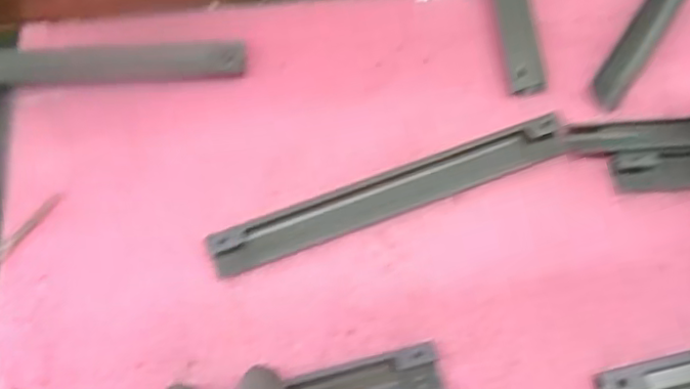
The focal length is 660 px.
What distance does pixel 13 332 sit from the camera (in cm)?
24.8

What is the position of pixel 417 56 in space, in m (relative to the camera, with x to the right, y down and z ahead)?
(0.031, -0.059, 0.285)

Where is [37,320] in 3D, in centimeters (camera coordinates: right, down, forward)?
(-11.6, 4.8, 25.1)

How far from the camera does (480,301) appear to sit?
25.0cm

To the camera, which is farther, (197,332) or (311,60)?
(311,60)

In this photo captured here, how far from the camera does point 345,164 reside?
271 mm

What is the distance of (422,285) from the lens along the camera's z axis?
0.253m

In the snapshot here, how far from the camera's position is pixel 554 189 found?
26.4 cm

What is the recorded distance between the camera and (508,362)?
0.243 meters

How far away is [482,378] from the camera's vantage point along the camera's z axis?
243 mm

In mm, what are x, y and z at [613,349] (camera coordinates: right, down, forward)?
(99, 57, 244)

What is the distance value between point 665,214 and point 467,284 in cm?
8.5

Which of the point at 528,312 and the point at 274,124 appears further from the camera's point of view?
the point at 274,124

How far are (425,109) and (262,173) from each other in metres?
0.073

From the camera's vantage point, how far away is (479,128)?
0.273m

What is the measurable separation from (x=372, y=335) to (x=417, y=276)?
0.093 feet

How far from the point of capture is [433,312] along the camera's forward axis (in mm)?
250

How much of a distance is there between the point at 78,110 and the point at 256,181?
3.30 inches

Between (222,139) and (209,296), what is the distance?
6.5cm

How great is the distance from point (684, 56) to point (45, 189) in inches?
10.74
